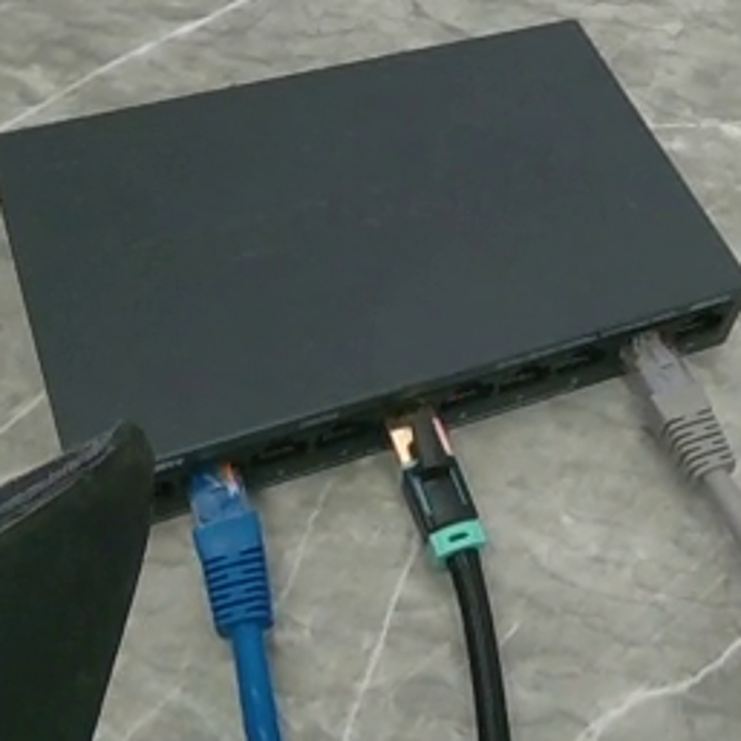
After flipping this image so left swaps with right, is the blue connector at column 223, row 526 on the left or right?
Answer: Right
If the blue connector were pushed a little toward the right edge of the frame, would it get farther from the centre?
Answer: No
